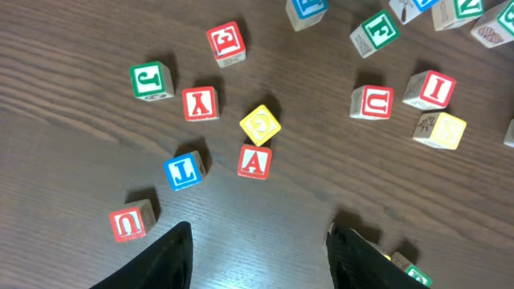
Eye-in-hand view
Input: Which side, right or left, should the arm veer to avoid clipping the plain yellow-faced cube near (x=439, y=128)?
Output: left
Input: If I push the plain yellow-faced cube near (x=439, y=128) from its right side, will it move away from the centre or toward the centre of the photo?
Output: toward the centre
